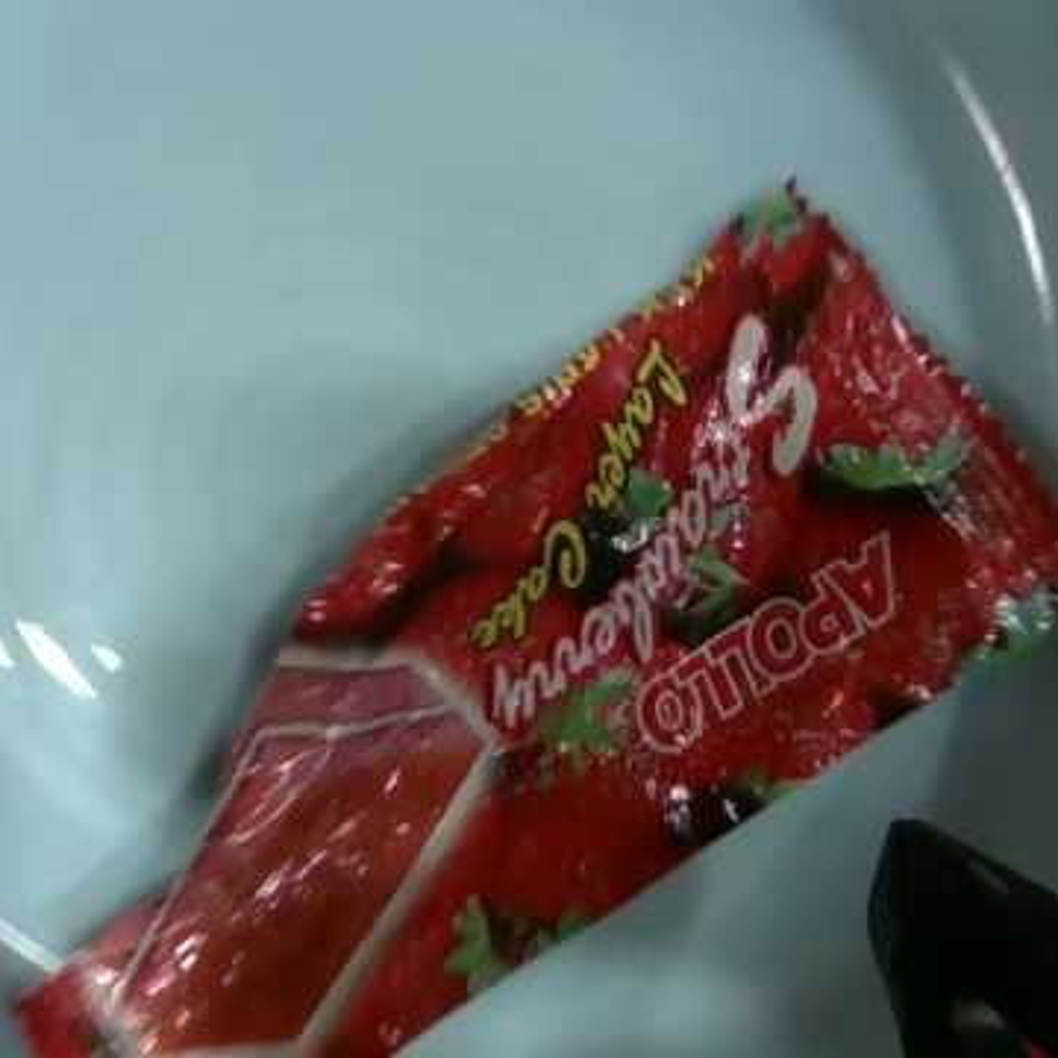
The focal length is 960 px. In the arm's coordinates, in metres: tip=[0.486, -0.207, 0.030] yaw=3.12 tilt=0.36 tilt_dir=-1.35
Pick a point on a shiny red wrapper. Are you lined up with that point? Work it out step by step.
Shiny red wrapper: at (624, 677)
Going straight down, the gripper lands at: (429, 787)
Gap right in the image ~ 0.023 m
Gap up in the image ~ 0.014 m
Image right, in the arm's axes = (cos(yaw), sin(yaw)) = (cos(3.12), sin(3.12)) = (-1.000, 0.022)
Image up, in the arm's axes = (-sin(yaw), cos(yaw)) = (-0.022, -1.000)
Move = gap right * image right + gap up * image up = 0.023 * (-1.000, 0.022) + 0.014 * (-0.022, -1.000) = (-0.023, -0.013) m
Goal = tip + move = (0.486, -0.207) + (-0.023, -0.013) = (0.463, -0.220) m
Length of the move = sqrt((-0.023)**2 + (-0.013)**2) = 0.026 m
Lined up (within 0.02 m)? 0.026 >= 0.02, so no
